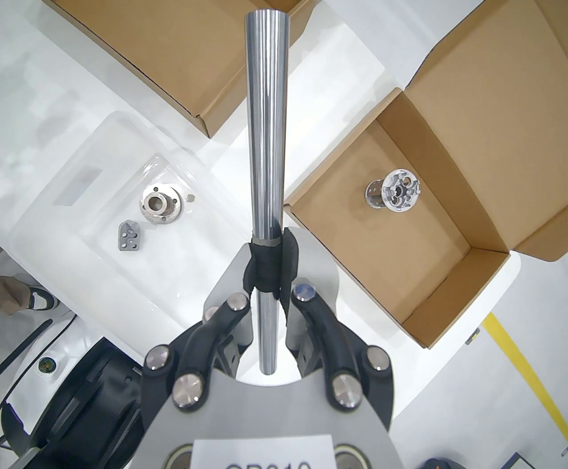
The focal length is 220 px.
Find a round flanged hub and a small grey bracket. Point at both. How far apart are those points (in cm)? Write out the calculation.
Round flanged hub: pixel (160, 205), depth ≈ 30.1 cm
Small grey bracket: pixel (130, 237), depth ≈ 30.2 cm
Difference across the image ≈ 6.2 cm
Depth difference = 30.2 − 30.1 = 0.1 cm
Total distance = √(difference across the image² + depth difference²) = √(6.2² + 0.1²) = 6.2 cm
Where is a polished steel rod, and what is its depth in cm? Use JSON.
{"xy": [264, 133], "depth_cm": 9.1}
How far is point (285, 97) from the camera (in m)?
0.088
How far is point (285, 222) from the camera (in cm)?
33.8
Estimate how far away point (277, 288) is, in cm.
12.9
